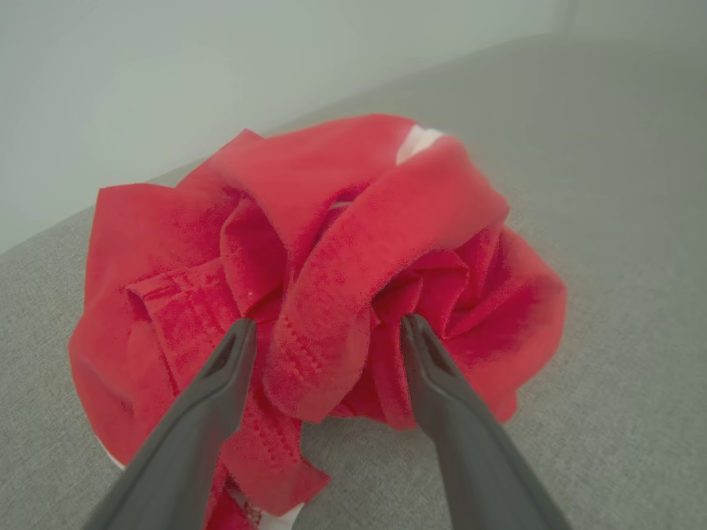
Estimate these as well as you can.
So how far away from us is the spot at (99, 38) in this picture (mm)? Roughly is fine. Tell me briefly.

About 324 mm from the camera.

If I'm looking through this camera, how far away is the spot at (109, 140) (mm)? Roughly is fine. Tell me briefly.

About 365 mm from the camera.

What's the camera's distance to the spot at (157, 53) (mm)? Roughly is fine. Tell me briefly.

Its depth is about 362 mm.

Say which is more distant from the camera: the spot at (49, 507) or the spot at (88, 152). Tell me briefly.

the spot at (88, 152)

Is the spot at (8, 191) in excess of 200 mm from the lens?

Yes

